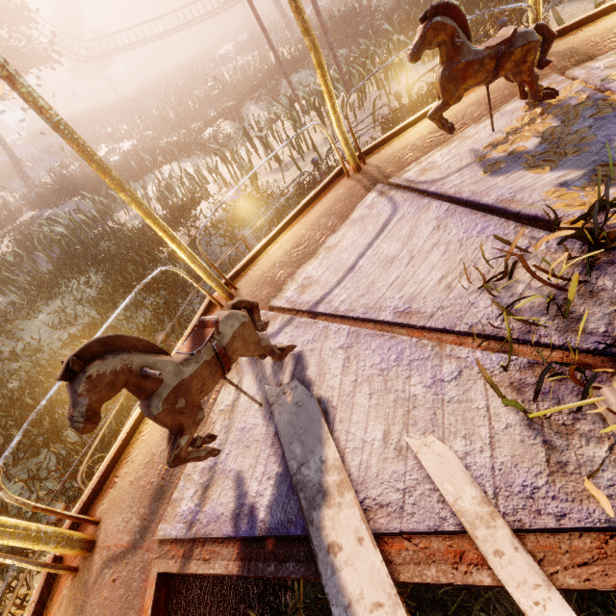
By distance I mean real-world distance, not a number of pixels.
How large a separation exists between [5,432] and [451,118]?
7614 millimetres

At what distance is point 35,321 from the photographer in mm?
8273

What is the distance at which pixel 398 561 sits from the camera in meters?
1.15

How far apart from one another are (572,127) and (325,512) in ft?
9.55

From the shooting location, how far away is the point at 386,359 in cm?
170

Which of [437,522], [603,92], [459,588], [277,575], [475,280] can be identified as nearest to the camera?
[437,522]

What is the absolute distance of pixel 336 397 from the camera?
172 cm

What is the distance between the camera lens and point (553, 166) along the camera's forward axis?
2.03m

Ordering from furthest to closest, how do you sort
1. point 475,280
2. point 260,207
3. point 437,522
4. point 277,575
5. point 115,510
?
point 260,207
point 115,510
point 475,280
point 277,575
point 437,522

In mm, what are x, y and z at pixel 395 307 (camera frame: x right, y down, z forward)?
(544, -3, 1925)

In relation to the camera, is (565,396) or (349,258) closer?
(565,396)

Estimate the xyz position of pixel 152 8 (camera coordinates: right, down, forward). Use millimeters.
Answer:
(-37662, -72643, 74625)

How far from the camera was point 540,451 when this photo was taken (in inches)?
44.6

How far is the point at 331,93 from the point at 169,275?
16.9 ft

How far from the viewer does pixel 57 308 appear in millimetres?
8258

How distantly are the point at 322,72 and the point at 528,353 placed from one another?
9.02ft

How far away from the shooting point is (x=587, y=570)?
3.02 feet

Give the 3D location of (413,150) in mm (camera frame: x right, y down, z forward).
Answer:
(1044, -1559, 3051)

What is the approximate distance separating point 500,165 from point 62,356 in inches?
322

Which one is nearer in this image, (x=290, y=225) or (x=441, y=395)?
(x=441, y=395)

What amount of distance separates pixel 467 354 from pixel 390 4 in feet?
90.5

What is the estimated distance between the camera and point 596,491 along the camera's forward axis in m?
0.85

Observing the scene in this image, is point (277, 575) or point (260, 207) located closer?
point (277, 575)
